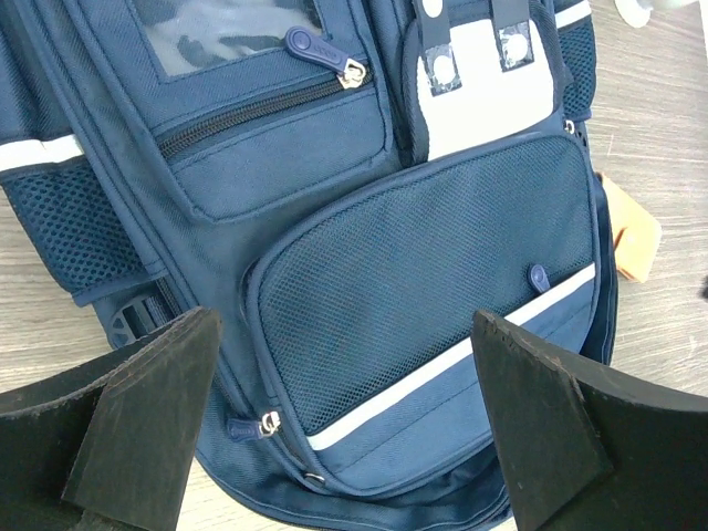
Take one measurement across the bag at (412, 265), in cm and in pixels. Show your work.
Real span ≈ 35.7 cm
Edges: (47, 265), (613, 265)
Apparent span = 613 - 47 = 566 px
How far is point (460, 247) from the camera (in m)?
0.241
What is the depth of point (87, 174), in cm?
20.6
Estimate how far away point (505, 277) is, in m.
0.258
